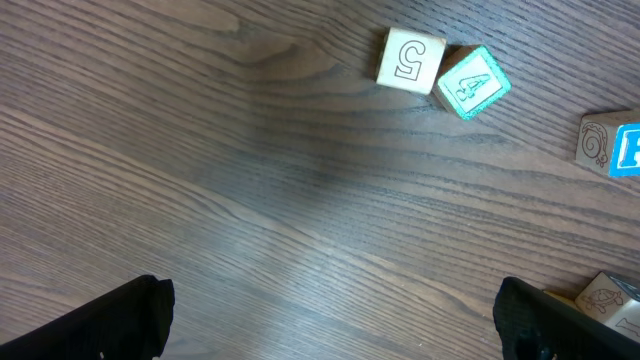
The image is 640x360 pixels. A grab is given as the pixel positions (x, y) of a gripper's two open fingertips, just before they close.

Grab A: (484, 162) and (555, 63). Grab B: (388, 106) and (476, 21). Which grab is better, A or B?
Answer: B

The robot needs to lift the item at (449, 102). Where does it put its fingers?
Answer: [[414, 110], [460, 18]]

